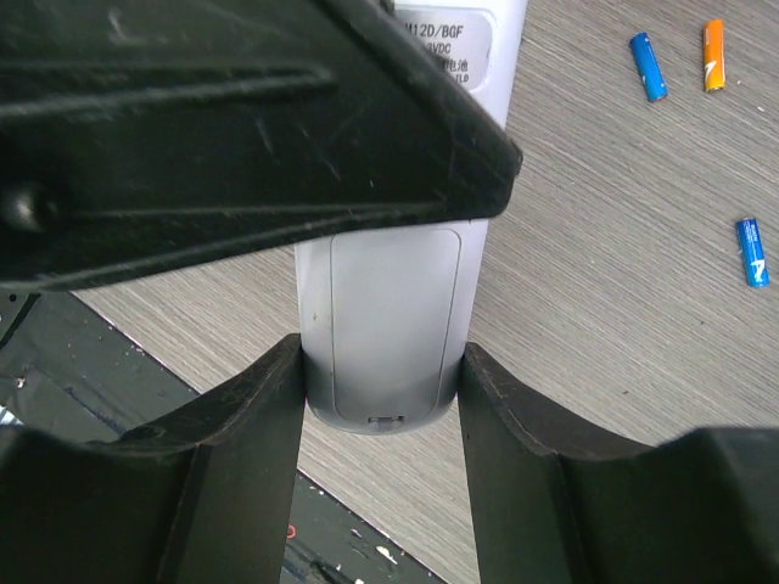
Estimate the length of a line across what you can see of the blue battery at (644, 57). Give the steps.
Physical span ≈ 4.3 cm
Endpoints: (637, 35), (659, 98)
Apparent span = √((659 − 637)² + (98 − 35)²) = 67 px
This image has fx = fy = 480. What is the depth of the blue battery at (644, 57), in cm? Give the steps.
Depth = focal length × physical span ÷ apparent span = 480 × 4.3 ÷ 67 = 30.8 cm
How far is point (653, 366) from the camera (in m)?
0.305
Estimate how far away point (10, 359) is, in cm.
35.7
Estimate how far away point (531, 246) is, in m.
0.314
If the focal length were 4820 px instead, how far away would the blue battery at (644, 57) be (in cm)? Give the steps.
Depth = focal length × physical span ÷ apparent span = 4820 × 4.3 ÷ 67 = 309.3 cm
